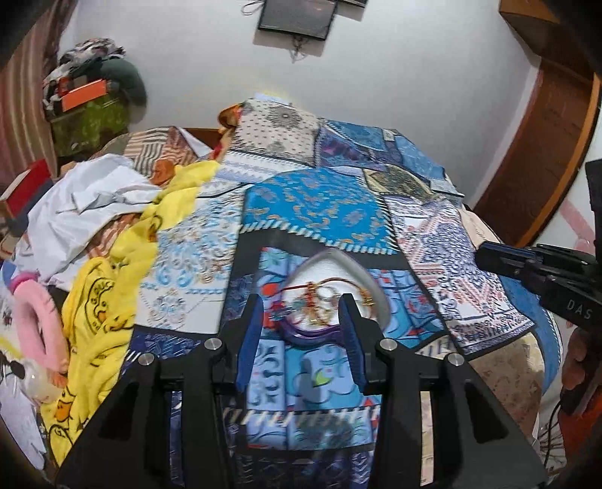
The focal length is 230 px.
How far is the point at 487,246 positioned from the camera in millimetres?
129

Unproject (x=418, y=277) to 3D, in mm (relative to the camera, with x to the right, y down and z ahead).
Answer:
(147, 44, 262)

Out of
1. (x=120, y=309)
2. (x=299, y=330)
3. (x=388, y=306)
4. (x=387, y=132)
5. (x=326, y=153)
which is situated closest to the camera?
(x=299, y=330)

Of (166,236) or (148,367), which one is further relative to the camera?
(166,236)

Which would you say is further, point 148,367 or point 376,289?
point 376,289

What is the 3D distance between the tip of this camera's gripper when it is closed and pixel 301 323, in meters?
0.054

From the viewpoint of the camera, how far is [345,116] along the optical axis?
53.72 inches

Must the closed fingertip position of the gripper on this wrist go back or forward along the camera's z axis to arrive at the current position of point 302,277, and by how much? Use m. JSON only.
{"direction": "forward", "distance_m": 0.077}

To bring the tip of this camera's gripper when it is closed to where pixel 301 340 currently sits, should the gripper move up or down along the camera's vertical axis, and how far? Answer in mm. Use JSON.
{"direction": "down", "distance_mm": 48}

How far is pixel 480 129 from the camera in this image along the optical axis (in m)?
1.365

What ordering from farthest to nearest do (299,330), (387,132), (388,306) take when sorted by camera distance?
(387,132) → (388,306) → (299,330)

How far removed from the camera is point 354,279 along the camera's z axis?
0.222 meters

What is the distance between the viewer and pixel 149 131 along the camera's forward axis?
0.742m

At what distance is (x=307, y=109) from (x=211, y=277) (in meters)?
1.410

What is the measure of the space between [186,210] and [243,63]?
4.077 ft

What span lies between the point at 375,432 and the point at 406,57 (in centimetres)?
174.1

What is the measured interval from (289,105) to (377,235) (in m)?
0.546

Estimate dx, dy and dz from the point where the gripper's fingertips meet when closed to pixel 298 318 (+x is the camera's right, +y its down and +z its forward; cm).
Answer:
(-0.3, 2.6, 4.8)

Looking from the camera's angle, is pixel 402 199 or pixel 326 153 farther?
pixel 326 153

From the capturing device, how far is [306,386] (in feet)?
0.515

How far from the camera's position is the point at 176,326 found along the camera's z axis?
200 millimetres

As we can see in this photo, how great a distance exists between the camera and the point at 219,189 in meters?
0.387

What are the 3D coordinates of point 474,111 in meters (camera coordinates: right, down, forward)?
(1.400, -1.065, 1.249)

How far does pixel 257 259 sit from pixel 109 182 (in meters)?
0.623

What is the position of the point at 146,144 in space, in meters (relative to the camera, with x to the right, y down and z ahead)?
(-0.623, -0.394, 0.716)

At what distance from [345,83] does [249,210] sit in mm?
1367

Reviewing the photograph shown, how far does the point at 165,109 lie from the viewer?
3.793 ft
